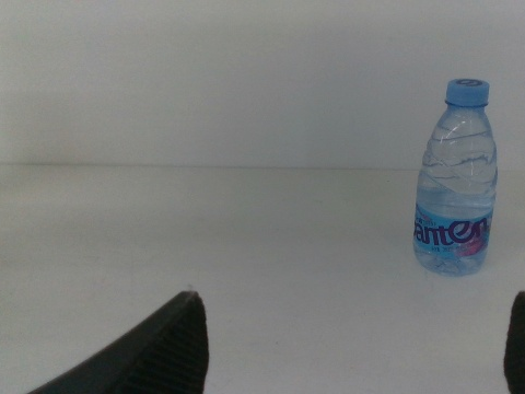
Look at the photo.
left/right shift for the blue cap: right 9.7 centimetres
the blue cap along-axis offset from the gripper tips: 28.2 centimetres
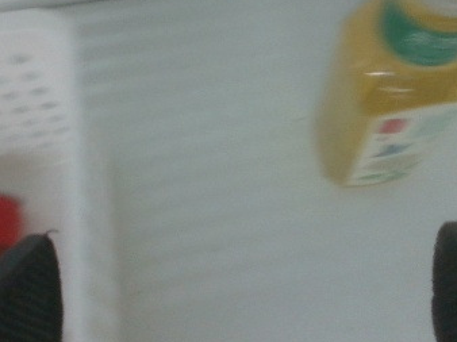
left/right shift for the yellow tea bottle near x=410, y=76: right 7.3 centimetres
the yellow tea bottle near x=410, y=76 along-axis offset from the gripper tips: 14.8 centimetres
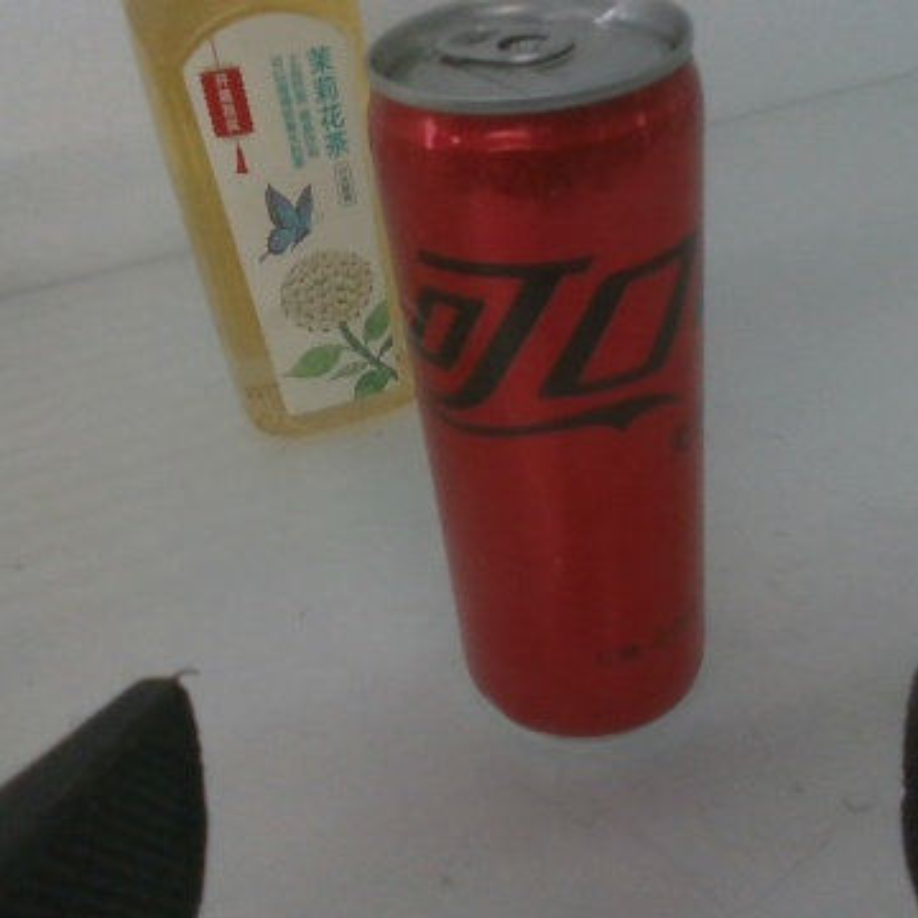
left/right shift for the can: right 0.5 centimetres
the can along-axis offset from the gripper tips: 8.6 centimetres
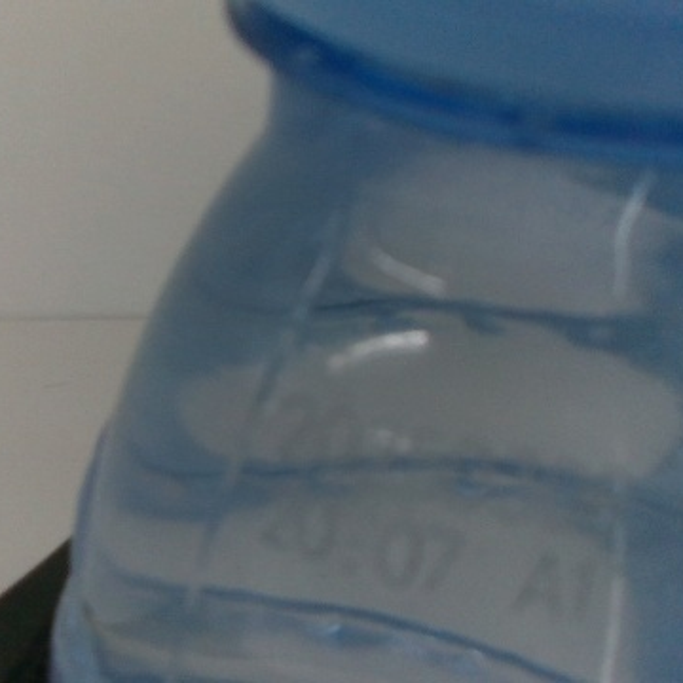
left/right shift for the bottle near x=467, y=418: right 4.0 centimetres
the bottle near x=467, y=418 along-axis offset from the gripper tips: 13.5 centimetres
